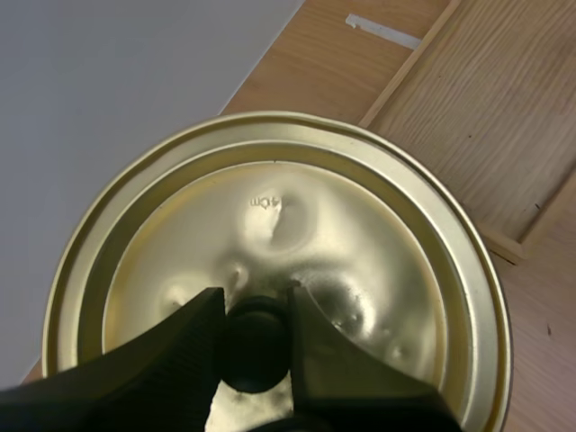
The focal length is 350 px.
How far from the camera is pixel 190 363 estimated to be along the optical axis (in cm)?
9.2

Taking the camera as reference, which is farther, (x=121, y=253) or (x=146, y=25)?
(x=146, y=25)

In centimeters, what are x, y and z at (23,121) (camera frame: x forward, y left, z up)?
(23.5, 18.4, 6.4)

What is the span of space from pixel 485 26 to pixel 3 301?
18.84 inches

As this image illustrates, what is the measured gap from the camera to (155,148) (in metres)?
0.139

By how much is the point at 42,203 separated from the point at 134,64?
133mm

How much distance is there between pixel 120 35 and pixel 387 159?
23.1 centimetres

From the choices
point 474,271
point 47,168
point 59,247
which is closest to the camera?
point 474,271

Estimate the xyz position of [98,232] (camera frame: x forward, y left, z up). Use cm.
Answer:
(13.9, 7.8, -0.7)

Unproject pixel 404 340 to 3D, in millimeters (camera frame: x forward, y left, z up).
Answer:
(133, -42, -48)

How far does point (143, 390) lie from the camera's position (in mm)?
67

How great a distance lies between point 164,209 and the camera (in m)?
0.146

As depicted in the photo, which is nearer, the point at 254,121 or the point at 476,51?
the point at 254,121

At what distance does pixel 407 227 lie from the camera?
0.135 m

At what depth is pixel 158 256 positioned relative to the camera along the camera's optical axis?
0.145m

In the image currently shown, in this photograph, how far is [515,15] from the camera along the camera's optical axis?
29.4cm

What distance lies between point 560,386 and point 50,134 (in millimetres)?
396

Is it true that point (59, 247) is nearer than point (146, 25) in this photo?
No

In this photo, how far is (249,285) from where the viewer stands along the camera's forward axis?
140mm

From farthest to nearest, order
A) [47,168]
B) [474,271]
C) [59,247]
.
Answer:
[59,247] → [47,168] → [474,271]

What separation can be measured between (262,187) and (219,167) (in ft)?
0.066

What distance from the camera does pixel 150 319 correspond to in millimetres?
142

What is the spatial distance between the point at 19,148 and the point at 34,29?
0.079 meters
